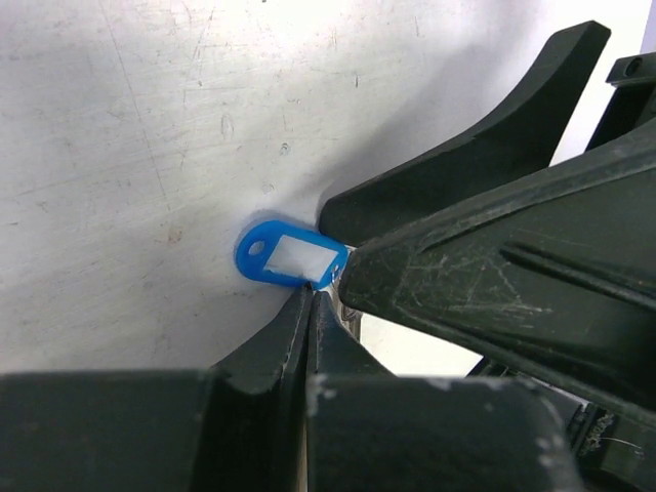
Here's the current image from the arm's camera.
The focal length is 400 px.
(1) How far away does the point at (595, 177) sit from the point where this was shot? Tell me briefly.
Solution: Around 8.2 cm.
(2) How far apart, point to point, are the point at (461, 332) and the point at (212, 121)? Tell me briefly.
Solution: They're about 8.3 cm apart.
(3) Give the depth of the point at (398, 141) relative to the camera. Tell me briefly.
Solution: 16.6 cm from the camera.
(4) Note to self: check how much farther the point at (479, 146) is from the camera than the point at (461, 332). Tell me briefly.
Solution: Close to 5.3 cm.
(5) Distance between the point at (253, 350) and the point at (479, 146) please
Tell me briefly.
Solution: That's roughly 10.8 cm.
